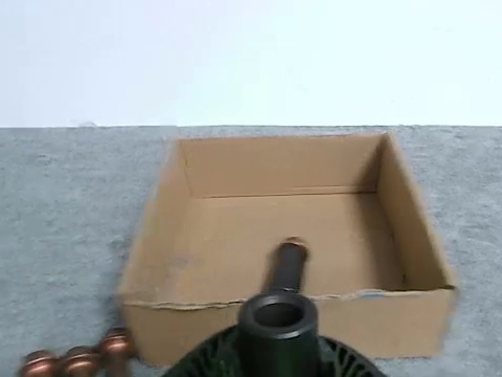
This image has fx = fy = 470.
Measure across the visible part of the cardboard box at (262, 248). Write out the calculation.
True size ≈ 15.3 cm
Edge pixels: (132, 253), (437, 243)
Size in the image = √((437 - 132)² + (253 - 243)²) = 305 px
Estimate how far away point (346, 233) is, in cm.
32.7
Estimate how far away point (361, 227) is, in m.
0.331
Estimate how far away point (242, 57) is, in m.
0.415
